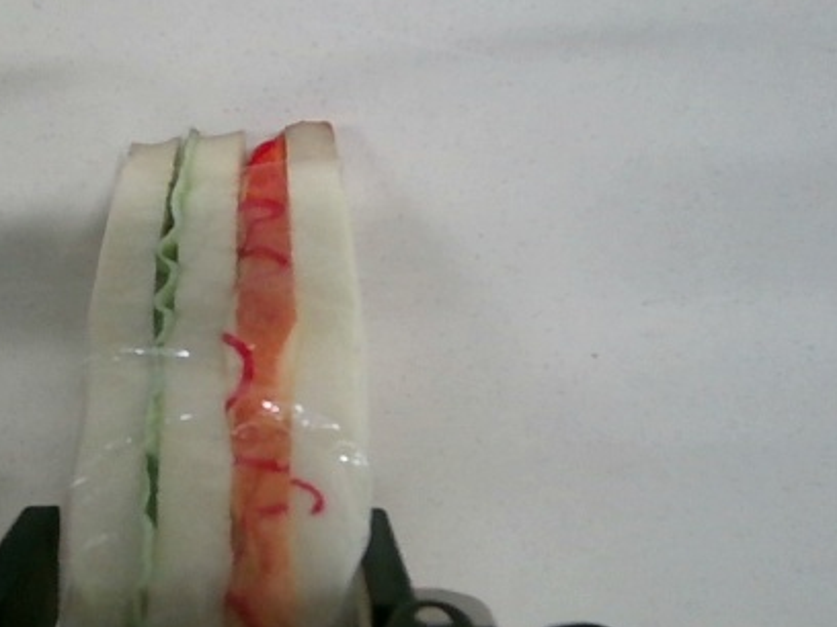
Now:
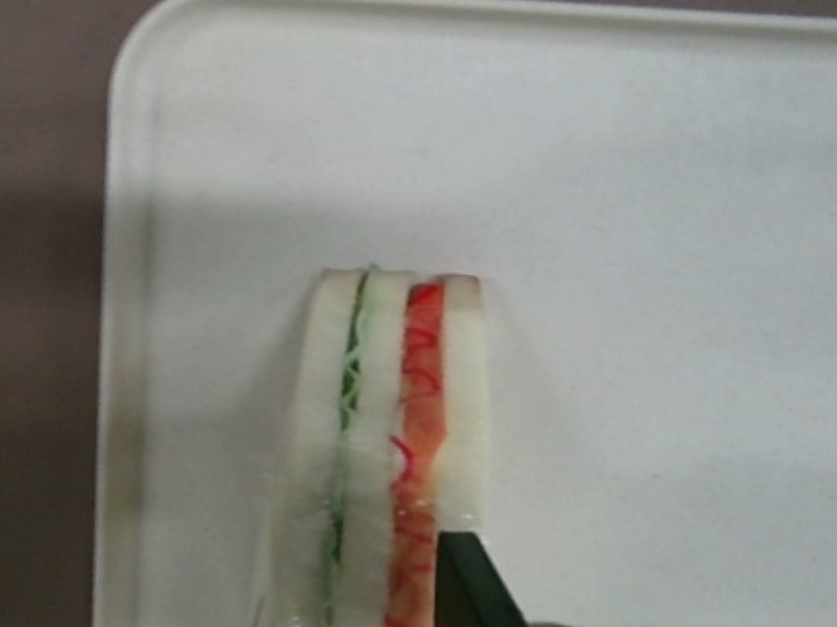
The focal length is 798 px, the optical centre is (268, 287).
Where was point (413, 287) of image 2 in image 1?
[247, 150]
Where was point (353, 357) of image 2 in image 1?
[169, 243]
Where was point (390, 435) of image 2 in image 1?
[222, 333]
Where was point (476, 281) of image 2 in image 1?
[328, 127]
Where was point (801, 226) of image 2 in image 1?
[726, 1]
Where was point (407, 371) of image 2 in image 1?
[244, 254]
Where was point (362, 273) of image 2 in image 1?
[179, 142]
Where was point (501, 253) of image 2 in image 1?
[356, 90]
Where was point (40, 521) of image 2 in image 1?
out of view
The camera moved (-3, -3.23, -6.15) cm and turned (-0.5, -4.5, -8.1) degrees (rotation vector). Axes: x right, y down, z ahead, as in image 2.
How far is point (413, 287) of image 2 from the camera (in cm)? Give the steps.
Same point in image 1: (247, 150)
Lens distortion: small
Corrected for the turn = (247, 150) rotated by (0.5, 4.5, 8.1) degrees = (330, 145)
Disparity in y = 145 - 287 = -142 px
Pixels from centre = 145 - 287 = -142 px
Depth = (focal length * move down - pixels from centre * move ahead) / disparity = (798 * (-3.23) - (-142) * (-6.15)) / (-142) = (-2577.54 - 873.3) / (-142) = -3450.84 / (-142) = 24.3 cm
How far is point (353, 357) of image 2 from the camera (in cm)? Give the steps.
Same point in image 1: (169, 243)
Lens distortion: small
Corrected for the turn = (169, 243) rotated by (0.5, 4.5, 8.1) degrees = (240, 227)
Disparity in y = 227 - 357 = -130 px
Pixels from centre = 227 - 287 = -60 px
Depth = (focal length * move down - pixels from centre * move ahead) / disparity = (798 * (-3.23) - (-60) * (-6.15)) / (-130) = (-2577.54 - 369) / (-130) = -2946.54 / (-130) = 22.7 cm
